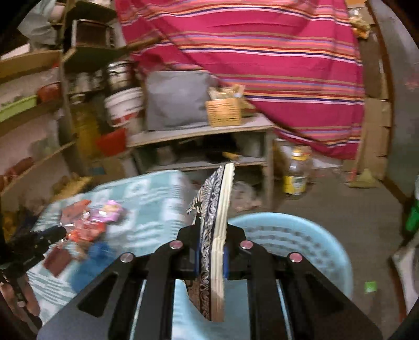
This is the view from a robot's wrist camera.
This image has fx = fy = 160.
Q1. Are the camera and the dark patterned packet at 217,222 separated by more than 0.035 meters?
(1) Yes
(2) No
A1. 1

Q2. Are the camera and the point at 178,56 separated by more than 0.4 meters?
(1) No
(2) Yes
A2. 2

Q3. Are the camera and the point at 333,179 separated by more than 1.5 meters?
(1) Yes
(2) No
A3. 2

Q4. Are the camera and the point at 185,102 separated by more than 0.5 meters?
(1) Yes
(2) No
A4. 1

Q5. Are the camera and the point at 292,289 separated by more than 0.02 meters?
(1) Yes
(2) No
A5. 1

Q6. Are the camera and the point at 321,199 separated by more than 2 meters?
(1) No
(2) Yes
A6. 1

